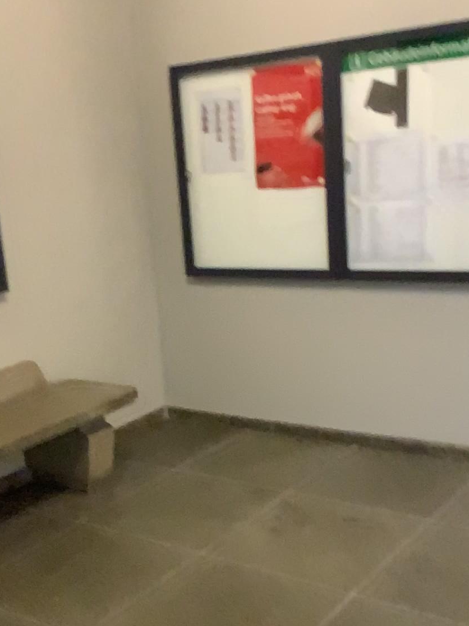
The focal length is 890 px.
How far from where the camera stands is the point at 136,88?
4960 millimetres

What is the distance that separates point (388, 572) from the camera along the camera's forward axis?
3.26 metres

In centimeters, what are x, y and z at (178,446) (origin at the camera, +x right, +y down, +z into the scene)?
(-31, 72, 481)

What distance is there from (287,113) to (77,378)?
69.4 inches

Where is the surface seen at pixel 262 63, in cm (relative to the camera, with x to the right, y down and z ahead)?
(14, -125, 455)

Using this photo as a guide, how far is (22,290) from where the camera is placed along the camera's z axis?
14.6ft

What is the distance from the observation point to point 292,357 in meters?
4.79

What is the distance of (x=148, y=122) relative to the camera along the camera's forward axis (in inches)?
197

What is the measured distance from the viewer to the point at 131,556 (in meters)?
3.56

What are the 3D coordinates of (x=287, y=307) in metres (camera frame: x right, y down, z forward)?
(0.28, -0.03, 4.74)

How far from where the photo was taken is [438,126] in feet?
13.4

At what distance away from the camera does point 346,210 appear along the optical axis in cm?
441

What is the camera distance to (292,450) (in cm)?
461
